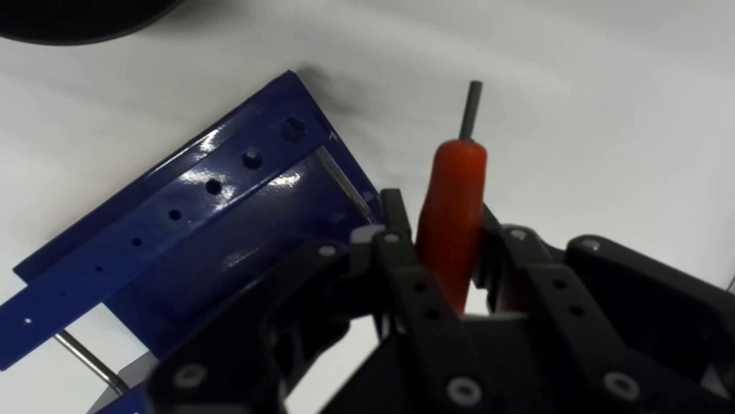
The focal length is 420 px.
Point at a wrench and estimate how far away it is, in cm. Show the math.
Position in the image: (455, 195)
Endpoints: (428, 190), (483, 200)
Size in pixels = √((483 − 428)² + (200 − 190)²) = 56 px
True size ≈ 1.9 cm
Depth = focal length × true size ÷ size in pixels = 420 × 1.9 ÷ 56 = 14.2 cm
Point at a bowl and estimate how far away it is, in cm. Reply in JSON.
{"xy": [80, 35], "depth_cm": 20.4}
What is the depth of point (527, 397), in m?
0.076
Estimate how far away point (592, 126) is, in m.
0.284
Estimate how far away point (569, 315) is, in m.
0.086
